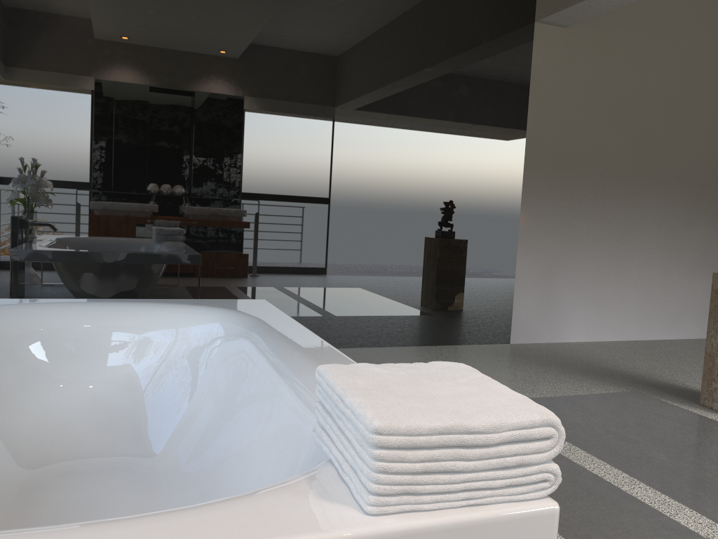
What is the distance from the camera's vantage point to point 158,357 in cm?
232

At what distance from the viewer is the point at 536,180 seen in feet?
14.9

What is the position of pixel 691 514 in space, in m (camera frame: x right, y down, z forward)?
(1.06, 0.80, 1.99)

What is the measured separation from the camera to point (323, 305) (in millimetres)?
4043

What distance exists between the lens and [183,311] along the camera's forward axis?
94.2 inches

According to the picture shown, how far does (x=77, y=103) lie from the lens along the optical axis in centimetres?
342

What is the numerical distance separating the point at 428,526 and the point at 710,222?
5.26 m

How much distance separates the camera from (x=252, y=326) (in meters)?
2.15

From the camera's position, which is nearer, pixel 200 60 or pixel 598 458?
pixel 598 458

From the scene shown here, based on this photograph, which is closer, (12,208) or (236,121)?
(12,208)

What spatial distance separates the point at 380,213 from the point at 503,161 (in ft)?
3.34

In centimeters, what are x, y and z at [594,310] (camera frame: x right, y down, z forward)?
(184, 37, 484)

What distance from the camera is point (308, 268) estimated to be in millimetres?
3983

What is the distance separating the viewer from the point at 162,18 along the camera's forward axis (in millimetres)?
3533

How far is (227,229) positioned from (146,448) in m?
1.84

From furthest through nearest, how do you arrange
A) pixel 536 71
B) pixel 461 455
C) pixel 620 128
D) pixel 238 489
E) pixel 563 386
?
pixel 620 128, pixel 536 71, pixel 563 386, pixel 238 489, pixel 461 455

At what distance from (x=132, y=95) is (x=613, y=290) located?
147 inches

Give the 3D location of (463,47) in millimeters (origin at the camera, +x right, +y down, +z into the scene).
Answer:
(712, -1465, 4224)

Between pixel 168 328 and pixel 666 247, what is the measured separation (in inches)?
166

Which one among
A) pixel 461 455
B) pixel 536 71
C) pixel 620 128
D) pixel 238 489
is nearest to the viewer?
pixel 461 455

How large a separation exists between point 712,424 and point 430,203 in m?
2.12

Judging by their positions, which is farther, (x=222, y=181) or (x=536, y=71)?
(x=536, y=71)

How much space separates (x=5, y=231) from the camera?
336 centimetres
